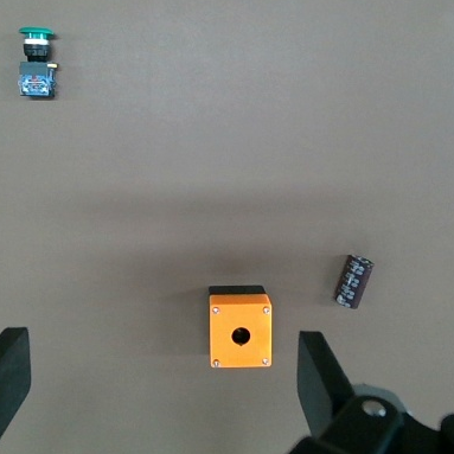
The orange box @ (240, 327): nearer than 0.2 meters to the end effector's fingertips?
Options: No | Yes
No
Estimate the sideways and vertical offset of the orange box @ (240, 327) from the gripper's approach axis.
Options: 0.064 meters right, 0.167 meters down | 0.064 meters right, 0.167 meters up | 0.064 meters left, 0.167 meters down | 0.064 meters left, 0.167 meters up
0.064 meters right, 0.167 meters down
